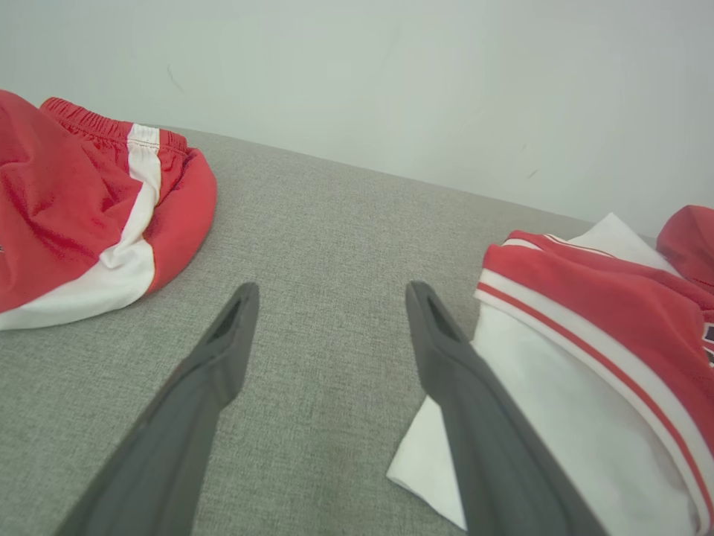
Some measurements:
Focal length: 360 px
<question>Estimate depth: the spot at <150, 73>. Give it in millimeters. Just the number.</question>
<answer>539</answer>
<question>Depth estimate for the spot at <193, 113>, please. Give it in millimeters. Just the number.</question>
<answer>570</answer>
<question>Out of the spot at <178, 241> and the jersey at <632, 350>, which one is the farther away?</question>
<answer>spot at <178, 241></answer>
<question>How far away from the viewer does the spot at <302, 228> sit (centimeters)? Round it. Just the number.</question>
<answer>28</answer>
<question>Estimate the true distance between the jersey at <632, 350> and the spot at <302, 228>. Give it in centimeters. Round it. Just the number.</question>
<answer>21</answer>
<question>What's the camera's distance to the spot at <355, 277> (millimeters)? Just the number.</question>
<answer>243</answer>
